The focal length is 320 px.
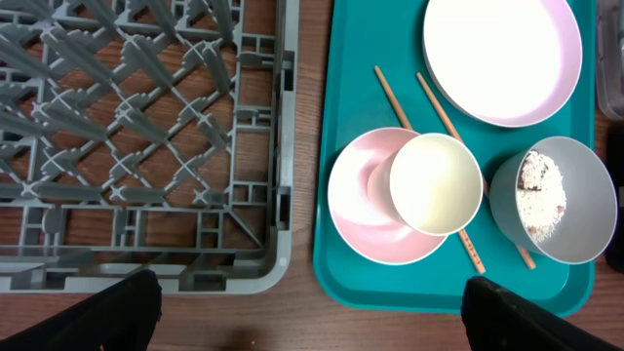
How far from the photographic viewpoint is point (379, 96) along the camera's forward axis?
13.00 inches

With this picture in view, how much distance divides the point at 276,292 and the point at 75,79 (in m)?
0.273

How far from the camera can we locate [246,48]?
0.308 metres

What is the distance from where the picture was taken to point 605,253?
0.353m

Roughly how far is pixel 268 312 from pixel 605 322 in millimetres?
369

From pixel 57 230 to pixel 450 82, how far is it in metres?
0.401

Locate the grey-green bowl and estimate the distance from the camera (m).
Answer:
(556, 210), 0.335 m

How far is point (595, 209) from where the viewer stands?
317 millimetres

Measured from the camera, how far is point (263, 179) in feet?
1.000

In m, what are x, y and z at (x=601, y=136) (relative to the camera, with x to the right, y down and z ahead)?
(0.336, -0.046, 0.366)

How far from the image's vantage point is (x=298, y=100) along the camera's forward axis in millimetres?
320

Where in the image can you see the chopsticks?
(391,97)

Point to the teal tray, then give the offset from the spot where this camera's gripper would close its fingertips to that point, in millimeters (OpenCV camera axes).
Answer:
[351, 117], offset (40, -94, 229)

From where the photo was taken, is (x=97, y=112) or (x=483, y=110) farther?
(x=483, y=110)

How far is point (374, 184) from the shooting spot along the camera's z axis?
283mm

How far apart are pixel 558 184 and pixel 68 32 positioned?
0.496 metres

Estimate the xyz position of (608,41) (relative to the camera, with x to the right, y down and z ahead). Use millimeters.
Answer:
(339, -155, 361)

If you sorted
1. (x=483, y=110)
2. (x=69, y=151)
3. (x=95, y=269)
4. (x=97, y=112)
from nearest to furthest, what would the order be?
1. (x=95, y=269)
2. (x=69, y=151)
3. (x=97, y=112)
4. (x=483, y=110)

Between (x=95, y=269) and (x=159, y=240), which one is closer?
(x=95, y=269)

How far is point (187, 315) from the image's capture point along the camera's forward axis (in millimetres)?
287

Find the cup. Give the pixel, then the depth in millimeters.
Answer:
(436,183), 249 millimeters
